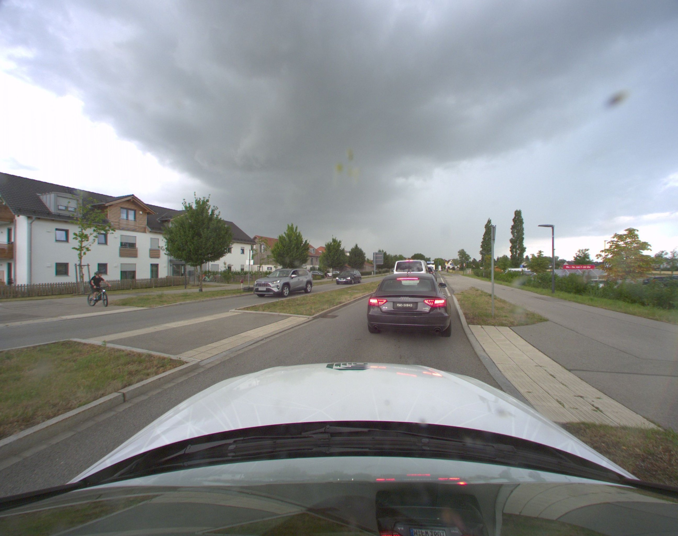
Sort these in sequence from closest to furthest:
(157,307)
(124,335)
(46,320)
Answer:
(124,335) < (46,320) < (157,307)

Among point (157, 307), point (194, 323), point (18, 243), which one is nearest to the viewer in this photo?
point (194, 323)

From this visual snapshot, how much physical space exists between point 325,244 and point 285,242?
12.9m

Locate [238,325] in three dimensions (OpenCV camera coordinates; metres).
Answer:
(-2.85, 1.57, 6.90)

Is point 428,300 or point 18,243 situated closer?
point 428,300

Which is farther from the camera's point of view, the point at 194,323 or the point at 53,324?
the point at 53,324

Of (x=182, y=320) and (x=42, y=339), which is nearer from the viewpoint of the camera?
(x=42, y=339)

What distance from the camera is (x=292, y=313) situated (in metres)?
8.50

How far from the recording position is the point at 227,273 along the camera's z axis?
31.5m

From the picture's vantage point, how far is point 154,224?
2950cm

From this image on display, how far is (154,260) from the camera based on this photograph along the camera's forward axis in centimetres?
2889

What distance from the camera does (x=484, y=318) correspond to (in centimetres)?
702

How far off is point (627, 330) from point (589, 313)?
9.29 feet

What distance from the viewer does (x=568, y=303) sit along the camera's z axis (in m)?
10.9

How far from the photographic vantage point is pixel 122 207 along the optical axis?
26000 millimetres

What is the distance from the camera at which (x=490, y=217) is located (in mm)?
70614

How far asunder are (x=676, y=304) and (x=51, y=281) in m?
39.2

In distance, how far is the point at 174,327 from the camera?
263 inches

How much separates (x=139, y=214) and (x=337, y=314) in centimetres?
2958

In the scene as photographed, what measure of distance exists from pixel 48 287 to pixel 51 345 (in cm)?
2493

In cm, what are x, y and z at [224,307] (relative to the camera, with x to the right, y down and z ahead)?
(-501, 170, 1070)

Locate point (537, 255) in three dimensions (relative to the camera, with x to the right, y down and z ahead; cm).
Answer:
(2381, -134, 3121)

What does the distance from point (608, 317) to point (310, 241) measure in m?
24.7
